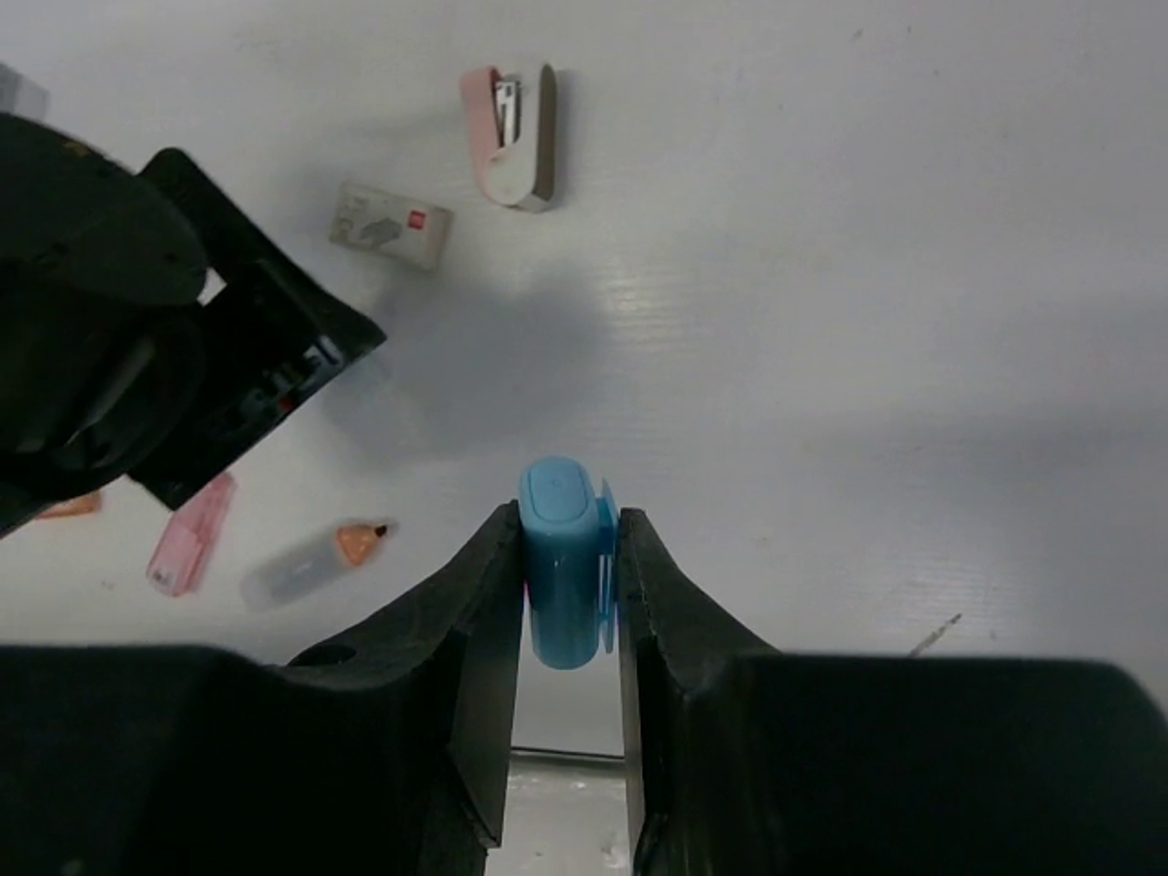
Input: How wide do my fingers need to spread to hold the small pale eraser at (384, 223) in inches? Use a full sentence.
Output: The true width of the small pale eraser at (384, 223) is 1.2 in.
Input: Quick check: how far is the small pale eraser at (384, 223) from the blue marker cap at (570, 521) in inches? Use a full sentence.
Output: The distance of the small pale eraser at (384, 223) from the blue marker cap at (570, 521) is about 10.9 in.
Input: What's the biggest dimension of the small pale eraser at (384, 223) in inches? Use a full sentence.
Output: Measured along its longest side, the small pale eraser at (384, 223) is about 2.2 in.
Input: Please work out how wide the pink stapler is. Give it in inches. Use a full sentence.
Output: The physical width of the pink stapler comes out to 1.5 in.
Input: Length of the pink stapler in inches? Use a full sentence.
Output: The estimate for the length of the pink stapler is 2.3 in.
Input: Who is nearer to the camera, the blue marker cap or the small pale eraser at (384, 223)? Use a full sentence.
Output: Looking at the blue marker cap and the small pale eraser at (384, 223), the camera sits closer to the blue marker cap.
